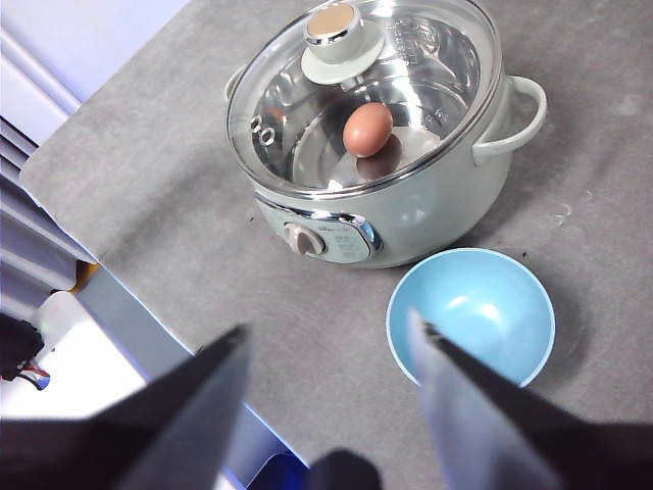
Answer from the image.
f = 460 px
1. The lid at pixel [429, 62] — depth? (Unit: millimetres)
approximately 422 mm
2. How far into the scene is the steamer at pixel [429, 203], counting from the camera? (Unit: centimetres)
approximately 34.5 cm
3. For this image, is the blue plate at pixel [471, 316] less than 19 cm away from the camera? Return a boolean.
false
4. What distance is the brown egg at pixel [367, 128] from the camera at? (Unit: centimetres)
approximately 42.6 cm
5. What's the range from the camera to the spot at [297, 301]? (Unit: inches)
approximately 18.2 in
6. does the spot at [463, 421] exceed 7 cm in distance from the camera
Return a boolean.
true
